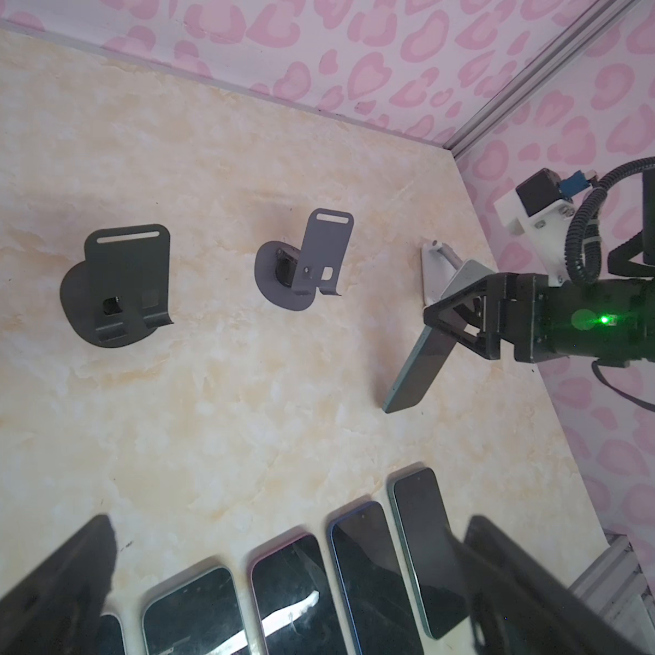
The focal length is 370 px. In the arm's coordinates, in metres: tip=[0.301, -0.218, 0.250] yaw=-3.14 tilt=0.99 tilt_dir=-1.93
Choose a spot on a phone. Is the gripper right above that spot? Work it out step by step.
Phone: at (385, 631)
Spot straight below the gripper: (133, 519)
Gap right in the picture ~ 0.240 m
Gap up in the picture ~ -0.093 m
Picture right, in the arm's axes = (cos(yaw), sin(yaw)) = (cos(-3.14), sin(-3.14)) = (-1.000, -0.002)
Picture up, in the arm's axes = (-sin(yaw), cos(yaw)) = (0.002, -1.000)
Move = gap right * picture right + gap up * picture up = 0.240 * (-1.000, -0.002) + (-0.093) * (0.002, -1.000) = (-0.240, 0.093) m
Goal = tip + move = (0.301, -0.218) + (-0.240, 0.093) = (0.061, -0.125) m
Distance to move = sqrt((-0.240)**2 + 0.093**2) = 0.257 m
Lined up (within 0.02 m)? 0.257 >= 0.02, so no
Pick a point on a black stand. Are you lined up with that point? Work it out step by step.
Black stand: at (115, 287)
Spot straight below the gripper: (133, 519)
Gap right in the picture ~ -0.046 m
Gap up in the picture ~ 0.144 m
Picture right, in the arm's axes = (cos(yaw), sin(yaw)) = (cos(-3.14), sin(-3.14)) = (-1.000, -0.002)
Picture up, in the arm's axes = (-sin(yaw), cos(yaw)) = (0.002, -1.000)
Move = gap right * picture right + gap up * picture up = -0.046 * (-1.000, -0.002) + 0.144 * (0.002, -1.000) = (0.046, -0.144) m
Goal = tip + move = (0.301, -0.218) + (0.046, -0.144) = (0.347, -0.362) m
Distance to move = sqrt(0.046**2 + (-0.144)**2) = 0.151 m
Lined up (within 0.02 m)? 0.151 >= 0.02, so no
